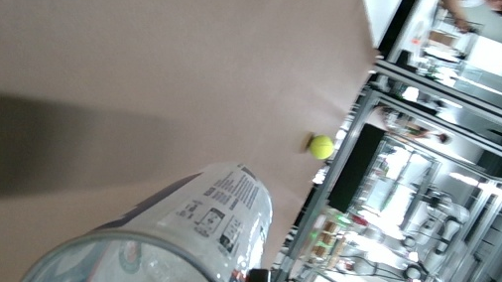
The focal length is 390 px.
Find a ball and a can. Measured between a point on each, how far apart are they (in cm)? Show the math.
Ball: pixel (320, 146), depth ≈ 105.0 cm
Can: pixel (182, 252), depth ≈ 12.4 cm
Difference across the image ≈ 17.6 cm
Depth difference = 105.0 - 12.4 = 92.6 cm
Distance = √(difference across the image² + depth difference²) = √(17.6² + 92.6²) = 94.3 cm
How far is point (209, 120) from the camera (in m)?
0.50
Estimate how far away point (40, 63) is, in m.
0.25
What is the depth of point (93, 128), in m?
0.32
